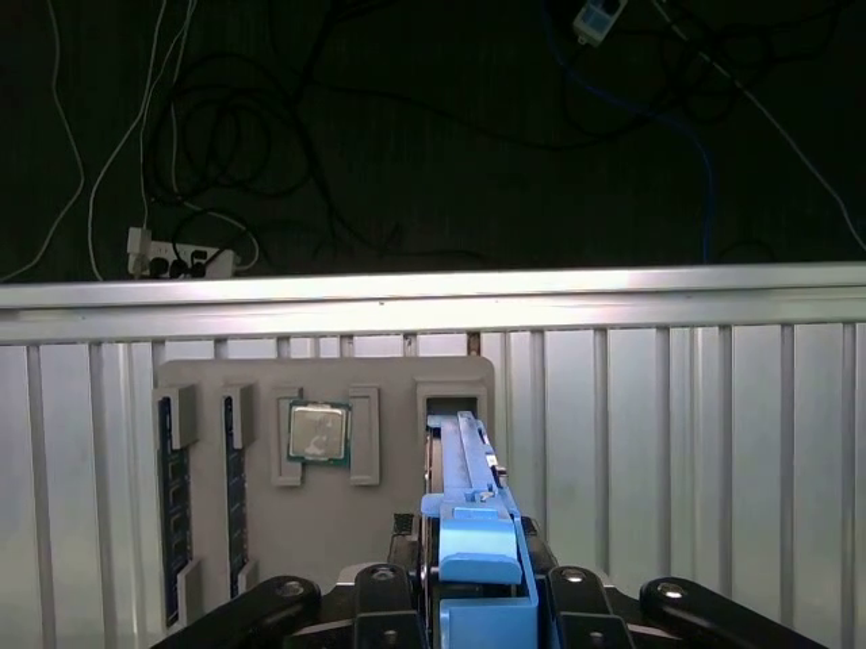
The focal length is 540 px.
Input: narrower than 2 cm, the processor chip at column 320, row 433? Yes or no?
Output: no
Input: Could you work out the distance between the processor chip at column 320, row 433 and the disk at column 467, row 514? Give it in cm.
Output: 20 cm
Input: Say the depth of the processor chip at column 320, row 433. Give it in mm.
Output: 318 mm
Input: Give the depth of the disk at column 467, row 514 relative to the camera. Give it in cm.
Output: 13 cm
